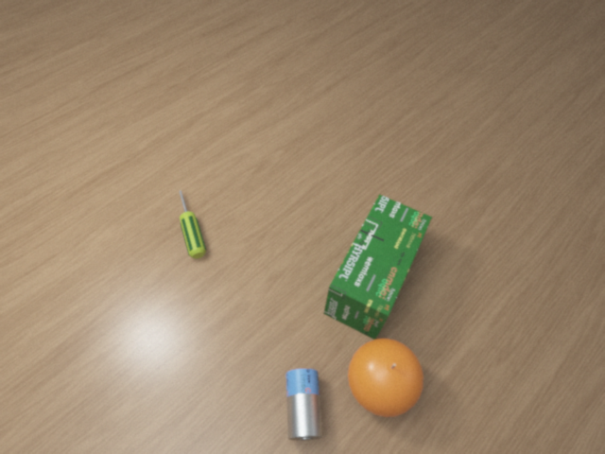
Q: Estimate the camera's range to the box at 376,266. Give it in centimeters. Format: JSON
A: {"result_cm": 44.9}
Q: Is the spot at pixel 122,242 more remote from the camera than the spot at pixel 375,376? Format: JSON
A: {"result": true}
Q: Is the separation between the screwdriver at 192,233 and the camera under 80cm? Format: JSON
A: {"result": true}
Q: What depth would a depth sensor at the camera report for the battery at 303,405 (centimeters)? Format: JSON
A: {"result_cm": 41.5}
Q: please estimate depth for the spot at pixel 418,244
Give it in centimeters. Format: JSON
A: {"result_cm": 46.4}
